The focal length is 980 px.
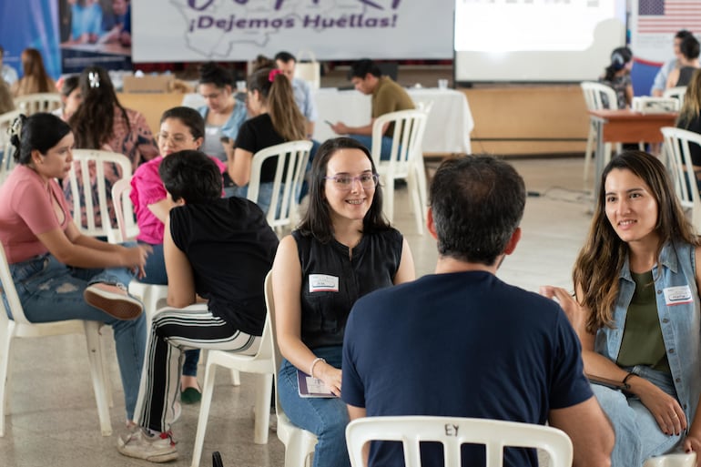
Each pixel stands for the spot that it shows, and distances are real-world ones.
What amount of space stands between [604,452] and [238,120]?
3.64 meters

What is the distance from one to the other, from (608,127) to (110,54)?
17.2 feet

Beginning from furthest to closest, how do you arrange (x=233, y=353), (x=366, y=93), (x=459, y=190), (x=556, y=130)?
(x=556, y=130), (x=366, y=93), (x=233, y=353), (x=459, y=190)

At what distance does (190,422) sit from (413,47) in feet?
23.6

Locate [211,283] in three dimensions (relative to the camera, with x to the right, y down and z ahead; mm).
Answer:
(-421, 152, 2965)

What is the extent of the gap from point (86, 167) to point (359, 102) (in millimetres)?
4161

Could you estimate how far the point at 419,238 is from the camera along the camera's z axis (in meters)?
6.25

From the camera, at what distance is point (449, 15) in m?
9.95

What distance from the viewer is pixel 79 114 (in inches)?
176

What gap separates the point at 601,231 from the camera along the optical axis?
2381mm

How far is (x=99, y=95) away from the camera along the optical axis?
444 centimetres

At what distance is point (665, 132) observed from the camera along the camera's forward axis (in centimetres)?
509

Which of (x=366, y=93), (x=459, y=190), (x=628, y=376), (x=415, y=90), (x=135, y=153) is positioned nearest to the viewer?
(x=459, y=190)

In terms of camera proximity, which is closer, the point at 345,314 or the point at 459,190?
the point at 459,190

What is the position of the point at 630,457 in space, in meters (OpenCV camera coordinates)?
(0.57, 0.45, 1.98)

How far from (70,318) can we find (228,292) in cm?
59

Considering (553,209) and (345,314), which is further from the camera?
(553,209)

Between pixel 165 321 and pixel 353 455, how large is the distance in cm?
145

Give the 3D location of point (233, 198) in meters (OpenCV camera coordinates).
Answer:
(-0.37, -0.11, 3.07)

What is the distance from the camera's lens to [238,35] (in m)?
9.76

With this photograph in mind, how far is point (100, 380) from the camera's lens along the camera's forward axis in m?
3.23

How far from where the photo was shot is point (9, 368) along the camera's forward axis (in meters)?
3.31

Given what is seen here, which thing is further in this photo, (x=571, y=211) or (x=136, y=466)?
(x=571, y=211)
